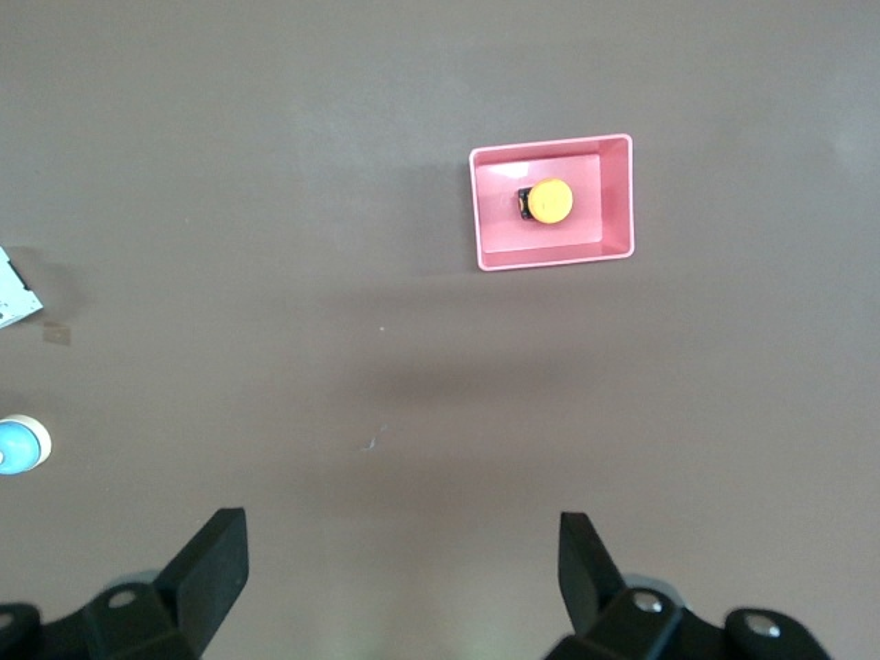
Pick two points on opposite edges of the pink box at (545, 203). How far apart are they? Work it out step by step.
Real size: about 15.4 cm
Endpoints: (474, 210), (631, 195)
Apparent size = sqrt((631 - 474)^2 + (210 - 195)^2) = 158 px
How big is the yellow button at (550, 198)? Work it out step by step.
Real size: about 3.8 cm
Endpoints: (550, 179), (550, 223)
Apparent size = 223 - 179 = 44 px
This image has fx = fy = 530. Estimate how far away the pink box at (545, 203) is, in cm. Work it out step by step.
Depth = focal length * real size / apparent size = 530 * 15.4 / 158 = 51.7 cm
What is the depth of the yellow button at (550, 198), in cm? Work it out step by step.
Depth = focal length * real size / apparent size = 530 * 3.8 / 44 = 45.8 cm
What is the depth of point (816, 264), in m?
0.56
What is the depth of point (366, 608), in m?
0.66
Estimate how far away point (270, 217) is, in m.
0.55
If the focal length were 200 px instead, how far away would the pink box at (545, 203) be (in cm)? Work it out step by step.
Depth = focal length * real size / apparent size = 200 * 15.4 / 158 = 19.5 cm
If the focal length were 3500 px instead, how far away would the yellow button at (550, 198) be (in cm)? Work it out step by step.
Depth = focal length * real size / apparent size = 3500 * 3.8 / 44 = 302.3 cm
